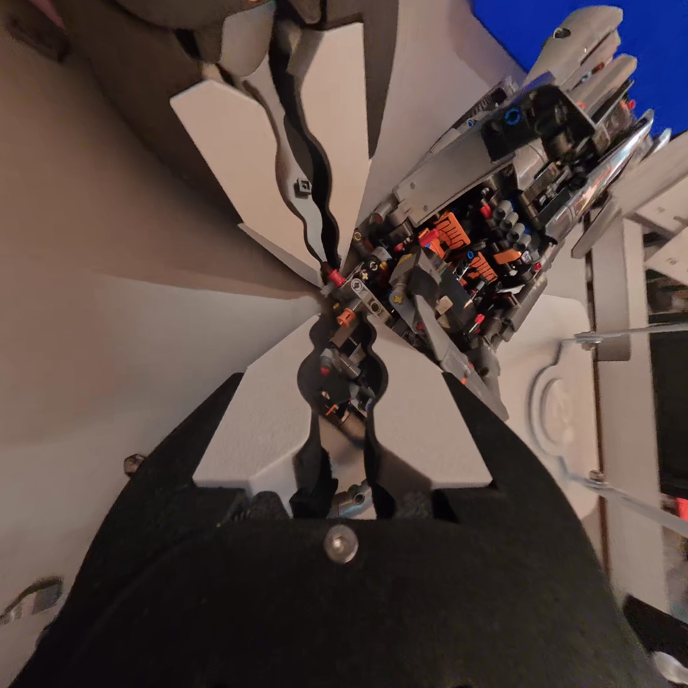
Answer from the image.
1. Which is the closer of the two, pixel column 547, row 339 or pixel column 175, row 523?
pixel column 175, row 523
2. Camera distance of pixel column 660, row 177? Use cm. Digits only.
15
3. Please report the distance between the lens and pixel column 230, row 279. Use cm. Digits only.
15
